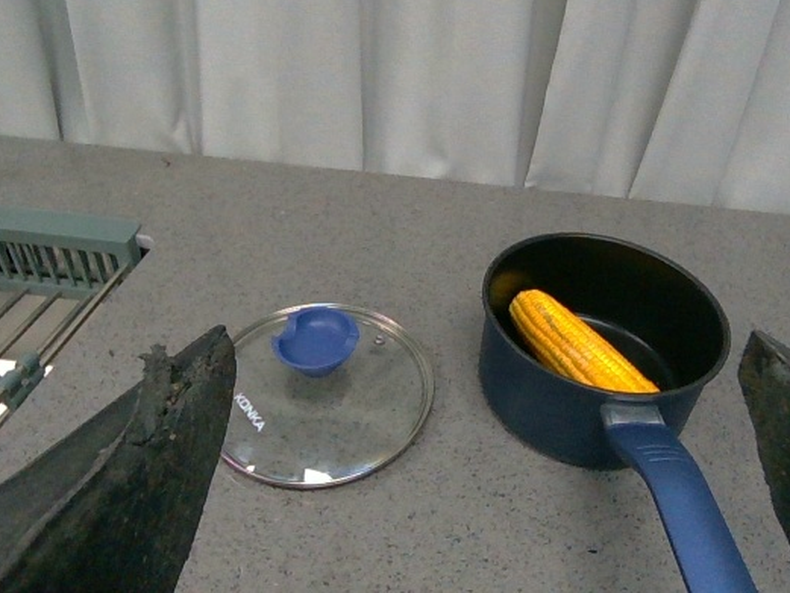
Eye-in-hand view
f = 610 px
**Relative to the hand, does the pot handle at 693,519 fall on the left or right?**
right

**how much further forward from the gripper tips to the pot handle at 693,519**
92 mm

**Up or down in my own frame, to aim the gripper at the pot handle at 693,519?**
down

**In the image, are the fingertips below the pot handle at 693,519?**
no

